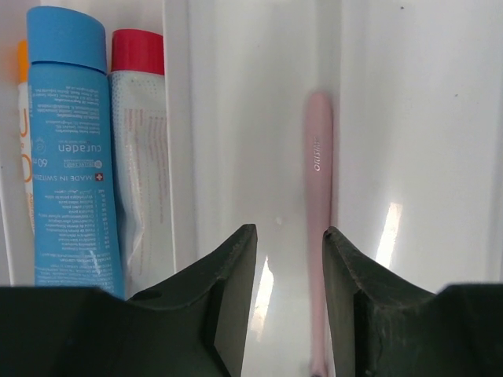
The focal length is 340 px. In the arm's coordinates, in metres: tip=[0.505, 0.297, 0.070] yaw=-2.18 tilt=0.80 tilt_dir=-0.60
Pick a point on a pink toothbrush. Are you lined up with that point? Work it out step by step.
Pink toothbrush: at (319, 109)
Spot straight below the gripper: (289, 218)
Gap right in the image ≈ 0.017 m
Gap up in the image ≈ 0.062 m
Image right, in the arm's axes = (cos(yaw), sin(yaw)) = (cos(-2.18), sin(-2.18)) = (-0.572, -0.820)
Image up, in the arm's axes = (-sin(yaw), cos(yaw)) = (0.820, -0.572)
Move = gap right × image right + gap up × image up = 0.017 × (-0.572, -0.820) + 0.062 × (0.820, -0.572) = (0.041, -0.049) m
New position = tip + move = (0.505, 0.297) + (0.041, -0.049) = (0.546, 0.248) m
Length of the move = √(0.041² + (-0.049)²) = 0.064 m
Lined up (within 0.02 m)? 0.064 ≥ 0.02, so no
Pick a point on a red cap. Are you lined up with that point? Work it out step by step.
Red cap: at (137, 43)
Spot straight below the gripper: (289, 218)
Gap right in the image ≈ -0.071 m
Gap up in the image ≈ 0.088 m
Image right, in the arm's axes = (cos(yaw), sin(yaw)) = (cos(-2.18), sin(-2.18)) = (-0.572, -0.820)
Image up, in the arm's axes = (-sin(yaw), cos(yaw)) = (0.820, -0.572)
Move = gap right × image right + gap up × image up = -0.071 × (-0.572, -0.820) + 0.088 × (0.820, -0.572) = (0.113, 0.008) m
New position = tip + move = (0.505, 0.297) + (0.113, 0.008) = (0.618, 0.305) m
Length of the move = √(0.113² + 0.008²) = 0.113 m
Lined up (within 0.02 m)? 0.113 ≥ 0.02, so no
